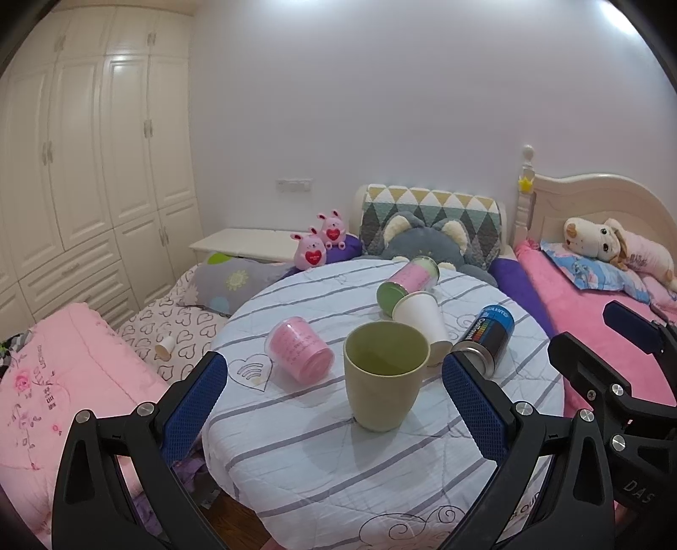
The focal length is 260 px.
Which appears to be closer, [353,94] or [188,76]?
[353,94]

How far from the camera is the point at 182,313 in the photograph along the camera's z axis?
114.0 centimetres

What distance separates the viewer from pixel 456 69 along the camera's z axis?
0.828 m

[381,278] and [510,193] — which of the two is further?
[510,193]

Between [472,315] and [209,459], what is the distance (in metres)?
0.447

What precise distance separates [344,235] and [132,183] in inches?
56.80

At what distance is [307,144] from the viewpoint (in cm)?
130.9

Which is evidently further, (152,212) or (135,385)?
(152,212)

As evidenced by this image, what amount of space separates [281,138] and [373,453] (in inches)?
60.60

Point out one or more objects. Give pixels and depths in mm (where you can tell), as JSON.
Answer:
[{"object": "pink-and-green can", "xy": [408, 284], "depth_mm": 396}, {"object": "pale green cup", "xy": [384, 375]}, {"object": "round striped table", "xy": [347, 478], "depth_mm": 186}, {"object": "dark spray can", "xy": [487, 339], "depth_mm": 265}, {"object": "pink cup", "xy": [301, 349], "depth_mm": 285}, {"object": "pink quilt", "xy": [55, 381]}]

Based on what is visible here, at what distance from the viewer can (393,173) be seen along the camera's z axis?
47.81 inches

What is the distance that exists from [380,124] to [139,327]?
1.571 meters

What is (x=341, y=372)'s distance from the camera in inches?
12.33

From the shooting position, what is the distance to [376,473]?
0.190 meters

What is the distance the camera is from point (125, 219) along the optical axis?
127.0 centimetres

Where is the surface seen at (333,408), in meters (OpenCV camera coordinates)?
(0.000, 0.145, 0.265)

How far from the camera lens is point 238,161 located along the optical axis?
1520 millimetres

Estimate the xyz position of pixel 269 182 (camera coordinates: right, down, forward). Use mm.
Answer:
(-391, -590, 1510)
